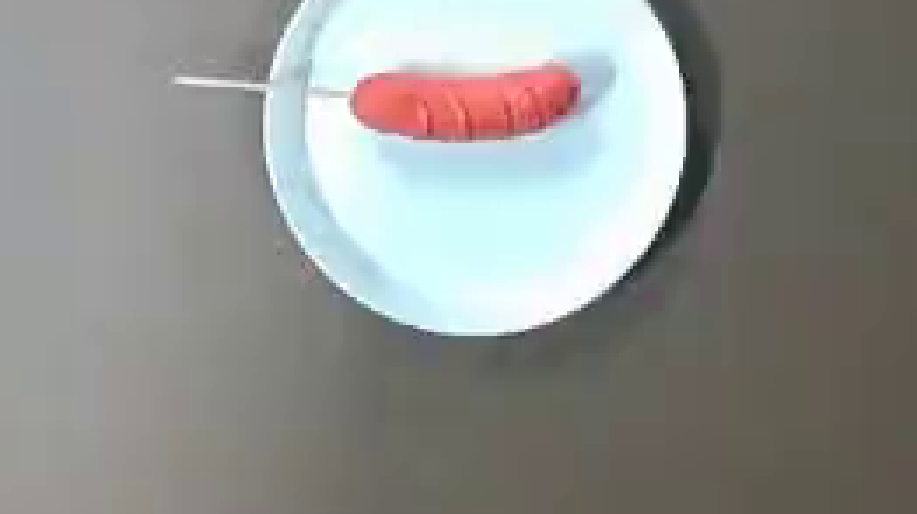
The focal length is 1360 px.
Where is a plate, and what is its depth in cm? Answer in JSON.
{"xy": [460, 239], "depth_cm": 61.2}
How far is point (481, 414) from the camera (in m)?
0.623
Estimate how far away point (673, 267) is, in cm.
61.2
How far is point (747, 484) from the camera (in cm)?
62.1
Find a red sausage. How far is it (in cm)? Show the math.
Location: (414, 106)
Endpoints: (355, 112), (575, 98)
Size in pixels = sqrt((575 - 355)^2 + (112 - 98)^2) = 220 px
Physical size ≈ 9.4 cm
Distance = focal length * physical size / size in pixels = 1360 * 9.4 / 220 = 58.1 cm
